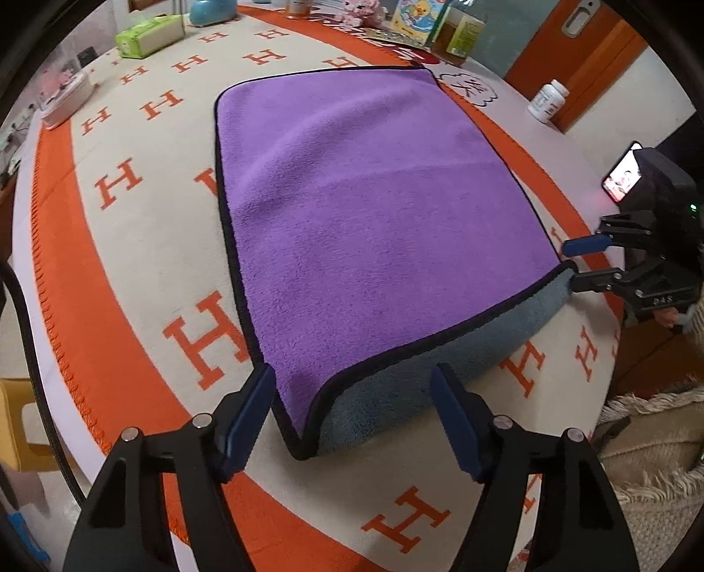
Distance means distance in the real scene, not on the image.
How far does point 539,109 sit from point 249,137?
0.53m

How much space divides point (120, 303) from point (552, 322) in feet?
1.15

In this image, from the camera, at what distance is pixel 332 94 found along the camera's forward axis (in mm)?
216

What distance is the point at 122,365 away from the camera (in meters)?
0.12

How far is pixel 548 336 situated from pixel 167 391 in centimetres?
29.7

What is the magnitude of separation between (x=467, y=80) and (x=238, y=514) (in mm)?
612

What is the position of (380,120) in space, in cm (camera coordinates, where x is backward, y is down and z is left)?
(-21.6, -16.8, -2.9)

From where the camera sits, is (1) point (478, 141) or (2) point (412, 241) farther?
(1) point (478, 141)

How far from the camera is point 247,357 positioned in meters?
0.14

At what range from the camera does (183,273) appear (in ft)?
0.49

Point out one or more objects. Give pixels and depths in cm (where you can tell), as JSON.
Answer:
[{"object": "green tissue box", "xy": [149, 34]}, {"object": "white pill bottle", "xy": [548, 101]}, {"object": "purple towel", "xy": [364, 211], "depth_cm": 18.1}]

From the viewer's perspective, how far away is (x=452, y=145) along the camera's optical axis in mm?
229

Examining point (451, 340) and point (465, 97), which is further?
point (465, 97)

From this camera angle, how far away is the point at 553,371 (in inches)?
7.36

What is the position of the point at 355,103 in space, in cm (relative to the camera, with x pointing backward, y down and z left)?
(-21.4, -18.9, -0.5)

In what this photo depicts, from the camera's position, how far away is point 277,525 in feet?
0.38

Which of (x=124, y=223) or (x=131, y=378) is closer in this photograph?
(x=131, y=378)

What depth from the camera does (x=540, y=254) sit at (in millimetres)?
215
